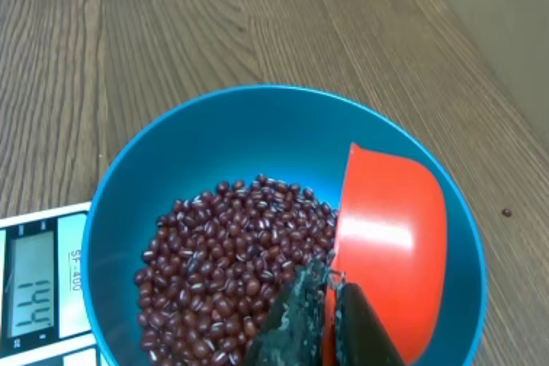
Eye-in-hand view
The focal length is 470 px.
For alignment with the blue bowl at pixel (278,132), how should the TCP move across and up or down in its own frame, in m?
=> left by 0.033, down by 0.038
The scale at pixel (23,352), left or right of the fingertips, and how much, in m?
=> left by 0.144
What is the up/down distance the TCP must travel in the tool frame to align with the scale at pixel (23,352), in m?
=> down by 0.110
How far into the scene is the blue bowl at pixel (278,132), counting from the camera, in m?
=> 0.263
